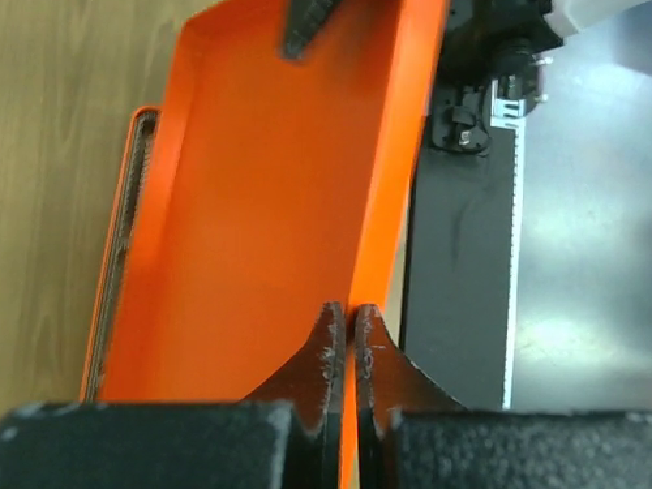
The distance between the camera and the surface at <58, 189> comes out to 43.4 cm.
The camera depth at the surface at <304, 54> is 18.0 cm.
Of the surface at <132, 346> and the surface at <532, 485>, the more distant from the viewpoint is the surface at <132, 346>.
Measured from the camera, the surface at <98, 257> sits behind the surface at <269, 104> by 19.9 cm.
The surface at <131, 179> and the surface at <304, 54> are 27.2 cm apart.
